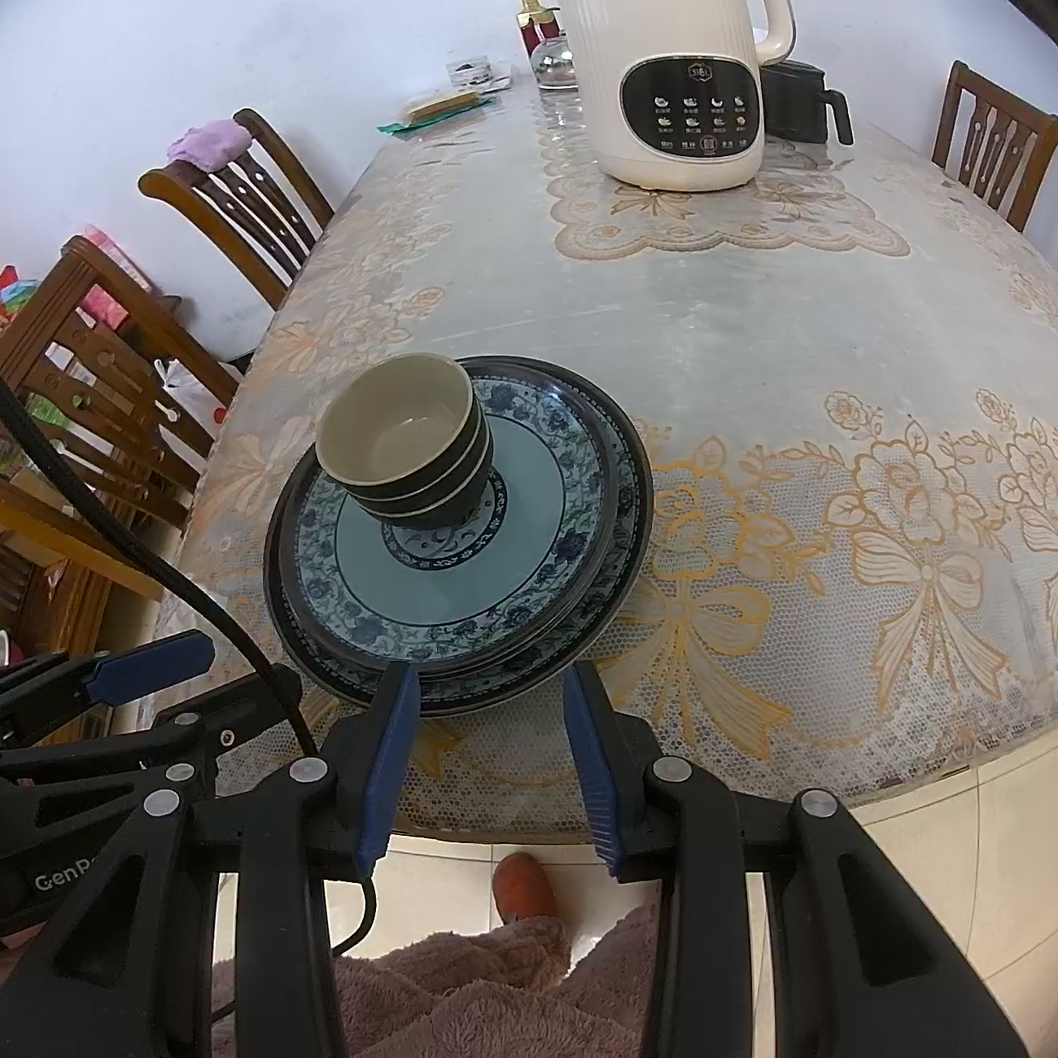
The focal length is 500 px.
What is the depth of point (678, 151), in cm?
27.5
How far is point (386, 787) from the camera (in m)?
0.08
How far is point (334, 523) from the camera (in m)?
0.22
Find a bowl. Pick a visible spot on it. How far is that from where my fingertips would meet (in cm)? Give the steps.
Where the fingertips would meet: at (498, 684), depth ≈ 12.9 cm
Bowl: at (409, 417), depth ≈ 18.5 cm
Ahead = object depth - fingertip depth = 18.5 - 12.9 = 5.6 cm
Right of the fingertips ≈ -3.4 cm
Down from the fingertips ≈ -8.6 cm
Total distance = √(ahead² + right² + down²) = √(5.6² + (-3.4)² + (-8.6)²) = 10.8 cm
